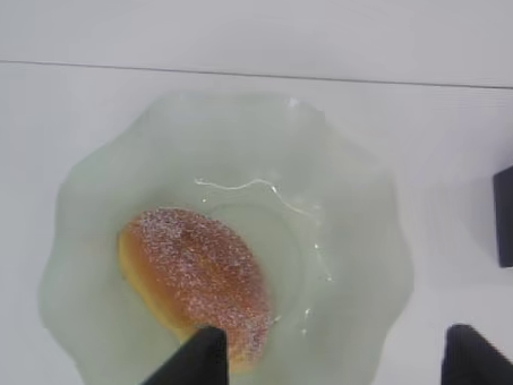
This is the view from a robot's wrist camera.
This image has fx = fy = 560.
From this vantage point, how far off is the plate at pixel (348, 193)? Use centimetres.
37.1 centimetres
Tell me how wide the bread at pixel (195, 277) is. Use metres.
0.067 metres
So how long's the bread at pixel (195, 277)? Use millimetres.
106 millimetres
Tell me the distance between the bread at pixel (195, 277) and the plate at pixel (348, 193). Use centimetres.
11.7 centimetres
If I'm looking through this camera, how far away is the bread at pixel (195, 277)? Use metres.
0.313 metres
